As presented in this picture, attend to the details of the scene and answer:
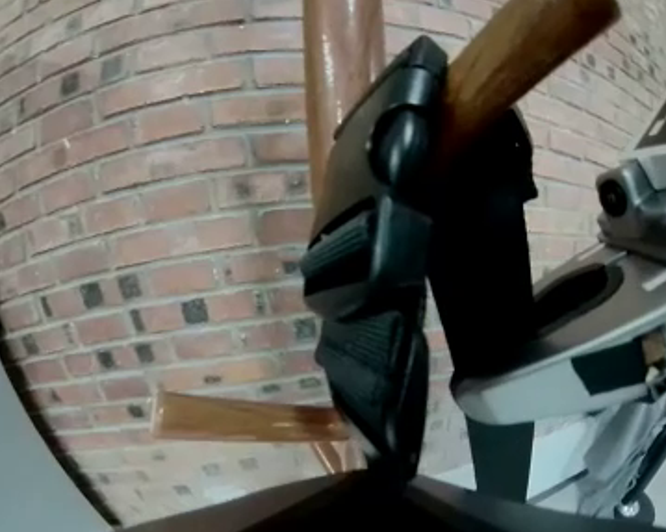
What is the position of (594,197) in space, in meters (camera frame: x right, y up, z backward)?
(0.604, 0.205, -0.511)

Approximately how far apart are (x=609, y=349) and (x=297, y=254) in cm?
41.7

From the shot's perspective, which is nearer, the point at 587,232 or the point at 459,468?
the point at 587,232

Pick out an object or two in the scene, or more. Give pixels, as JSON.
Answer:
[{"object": "black strap", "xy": [483, 278]}, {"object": "peg", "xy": [533, 26]}]

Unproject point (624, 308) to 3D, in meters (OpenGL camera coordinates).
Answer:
(0.117, -0.010, -0.077)

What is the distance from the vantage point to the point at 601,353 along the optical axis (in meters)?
0.07

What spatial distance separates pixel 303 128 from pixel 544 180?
47.2 cm

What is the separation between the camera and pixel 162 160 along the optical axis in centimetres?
40.2

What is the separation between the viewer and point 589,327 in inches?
3.29

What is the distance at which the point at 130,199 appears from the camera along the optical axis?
40.3 cm

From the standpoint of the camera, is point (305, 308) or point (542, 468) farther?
point (542, 468)

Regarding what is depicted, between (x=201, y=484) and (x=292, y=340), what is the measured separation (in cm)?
44.3

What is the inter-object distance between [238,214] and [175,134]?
0.15 meters

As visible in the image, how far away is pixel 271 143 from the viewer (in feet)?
1.38

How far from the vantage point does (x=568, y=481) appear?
1.897 feet

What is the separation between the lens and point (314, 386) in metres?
0.50

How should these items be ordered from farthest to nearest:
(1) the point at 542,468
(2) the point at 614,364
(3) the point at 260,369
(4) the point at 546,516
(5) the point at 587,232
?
(1) the point at 542,468 → (5) the point at 587,232 → (3) the point at 260,369 → (2) the point at 614,364 → (4) the point at 546,516

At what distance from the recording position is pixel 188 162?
0.41 m
